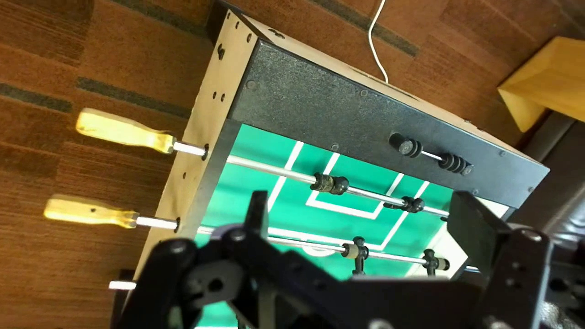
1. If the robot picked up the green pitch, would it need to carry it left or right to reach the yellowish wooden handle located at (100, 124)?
Left
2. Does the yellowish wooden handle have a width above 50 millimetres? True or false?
False
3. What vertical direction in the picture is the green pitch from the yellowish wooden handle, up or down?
Down
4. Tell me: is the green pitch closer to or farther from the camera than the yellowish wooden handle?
Farther
